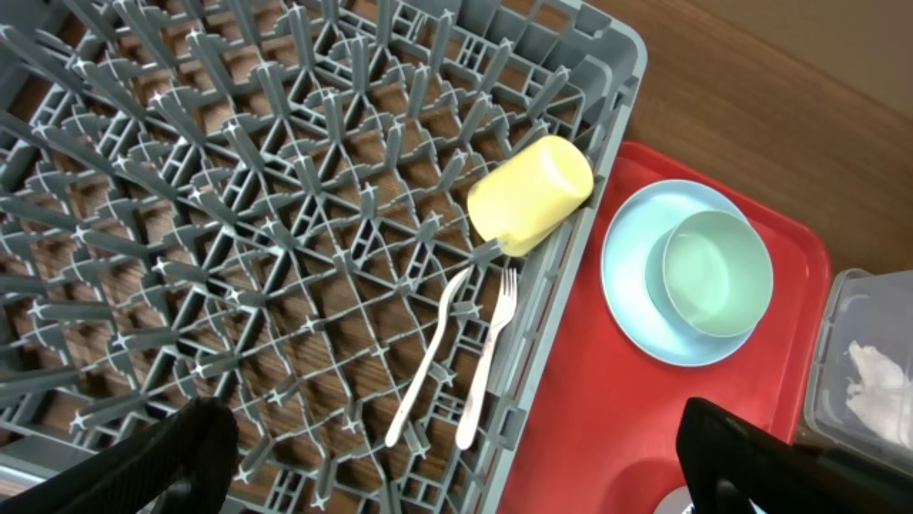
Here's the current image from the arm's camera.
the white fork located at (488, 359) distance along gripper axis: 9.8 inches
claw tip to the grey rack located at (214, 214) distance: 13.2 inches
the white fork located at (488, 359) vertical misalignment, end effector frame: 7.1 inches down
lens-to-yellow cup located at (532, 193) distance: 13.9 inches
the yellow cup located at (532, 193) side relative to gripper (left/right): right
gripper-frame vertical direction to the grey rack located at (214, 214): down
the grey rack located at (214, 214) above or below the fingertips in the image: above
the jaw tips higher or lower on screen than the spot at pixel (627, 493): higher
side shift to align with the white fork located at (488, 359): 1.0 inches right
